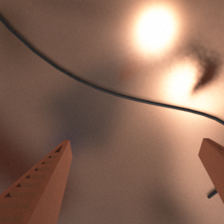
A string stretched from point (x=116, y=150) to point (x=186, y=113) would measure 9.7 cm.
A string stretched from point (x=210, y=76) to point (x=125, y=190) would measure 19.9 cm.
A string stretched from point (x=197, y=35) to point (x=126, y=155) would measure 15.1 cm.
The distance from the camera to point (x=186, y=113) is 15.8 cm.
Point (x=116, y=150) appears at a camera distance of 21.1 cm.
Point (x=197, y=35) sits 12.4 cm from the camera.
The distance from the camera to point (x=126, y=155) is 21.1 cm.
